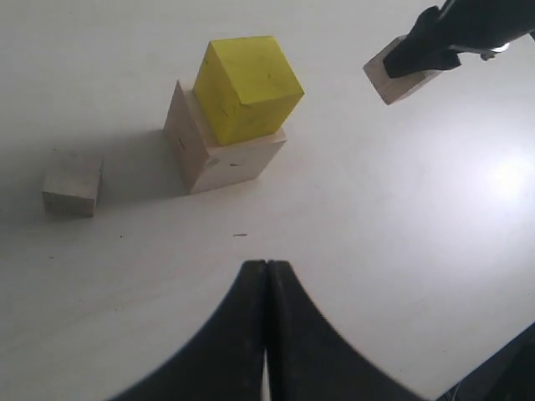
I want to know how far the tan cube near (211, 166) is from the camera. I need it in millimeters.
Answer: 360 mm.
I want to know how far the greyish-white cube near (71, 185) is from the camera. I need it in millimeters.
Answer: 327 mm.
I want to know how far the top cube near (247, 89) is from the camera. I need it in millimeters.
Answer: 301 mm.
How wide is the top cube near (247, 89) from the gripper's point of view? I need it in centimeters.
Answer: 8.2 cm.
